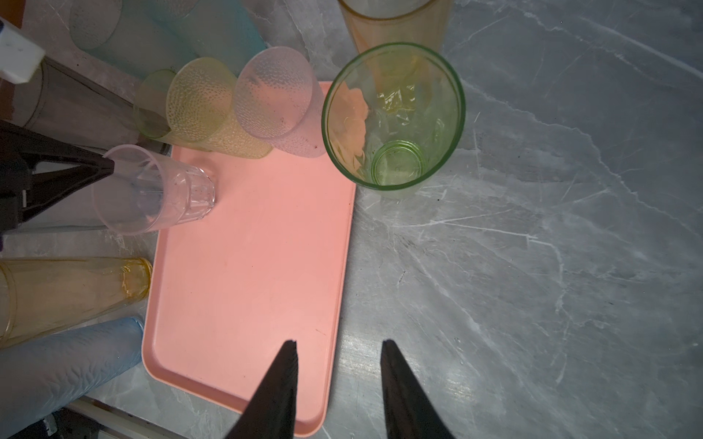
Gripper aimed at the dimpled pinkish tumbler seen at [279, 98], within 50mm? no
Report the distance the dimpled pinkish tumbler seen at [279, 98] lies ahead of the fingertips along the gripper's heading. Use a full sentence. The forward distance from the fingertips along the gripper's pointing direction to the dimpled pinkish tumbler seen at [279, 98] is 165mm.
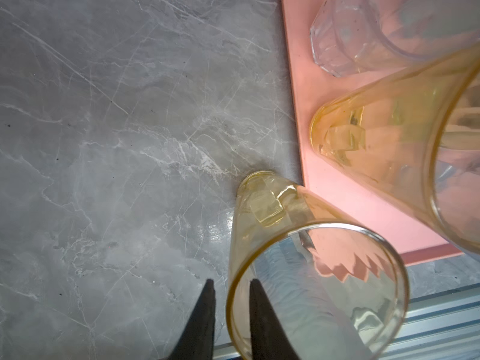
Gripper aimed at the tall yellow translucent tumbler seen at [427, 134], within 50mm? no
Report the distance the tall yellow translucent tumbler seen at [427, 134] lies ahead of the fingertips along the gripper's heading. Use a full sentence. The forward distance from the fingertips along the gripper's pointing direction to the tall yellow translucent tumbler seen at [427, 134] is 8mm.
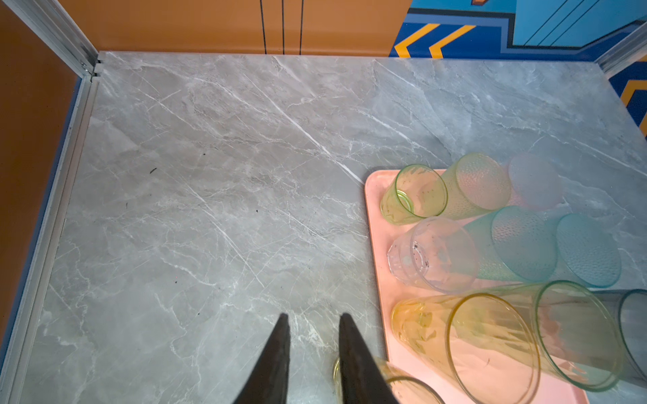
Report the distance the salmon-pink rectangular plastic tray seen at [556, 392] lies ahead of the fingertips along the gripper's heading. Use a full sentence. The forward distance from the fingertips along the gripper's pointing direction to the salmon-pink rectangular plastic tray seen at [556, 392] is 104mm.
